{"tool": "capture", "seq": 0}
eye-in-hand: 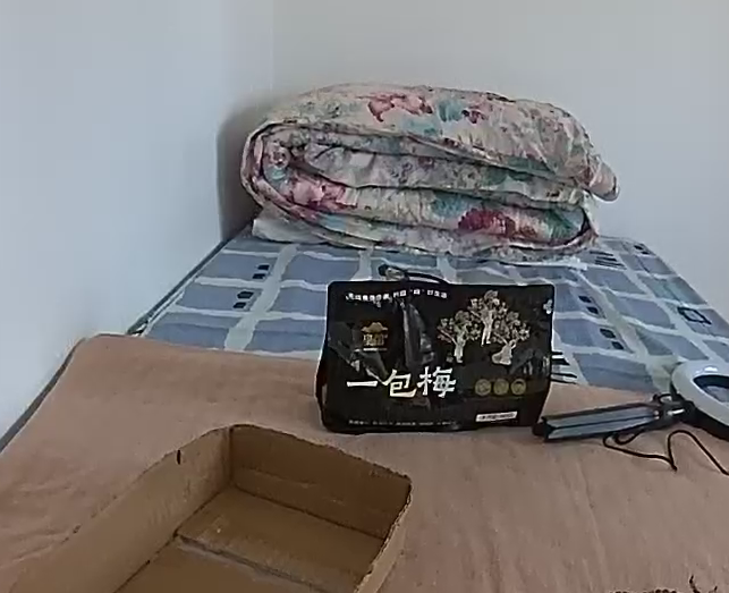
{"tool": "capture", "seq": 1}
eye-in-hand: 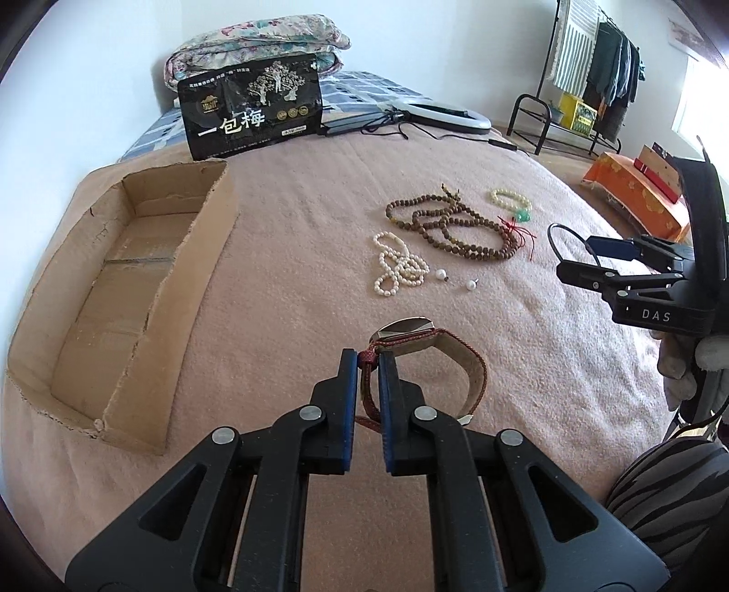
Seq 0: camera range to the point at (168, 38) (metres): 1.00
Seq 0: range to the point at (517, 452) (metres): 0.68
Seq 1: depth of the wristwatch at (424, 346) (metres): 0.13
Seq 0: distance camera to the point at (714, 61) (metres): 1.70
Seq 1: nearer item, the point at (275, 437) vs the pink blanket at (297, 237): point at (275, 437)
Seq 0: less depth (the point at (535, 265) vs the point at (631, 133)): point at (535, 265)
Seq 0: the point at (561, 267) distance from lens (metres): 1.44
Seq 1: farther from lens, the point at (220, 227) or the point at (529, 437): point at (220, 227)
